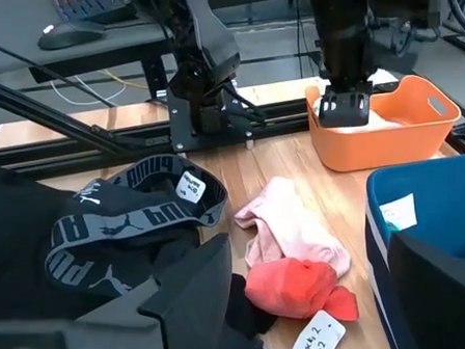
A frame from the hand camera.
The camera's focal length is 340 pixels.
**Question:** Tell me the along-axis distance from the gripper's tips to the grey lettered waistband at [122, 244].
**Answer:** approx. 159 mm

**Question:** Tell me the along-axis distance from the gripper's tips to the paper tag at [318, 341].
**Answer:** approx. 143 mm

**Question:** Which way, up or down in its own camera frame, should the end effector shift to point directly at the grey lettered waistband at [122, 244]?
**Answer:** down

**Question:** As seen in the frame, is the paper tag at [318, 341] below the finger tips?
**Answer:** yes

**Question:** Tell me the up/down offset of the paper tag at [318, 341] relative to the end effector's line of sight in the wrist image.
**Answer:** down by 185 mm

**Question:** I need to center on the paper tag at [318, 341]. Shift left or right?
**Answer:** right

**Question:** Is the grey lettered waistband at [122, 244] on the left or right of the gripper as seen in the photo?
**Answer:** left

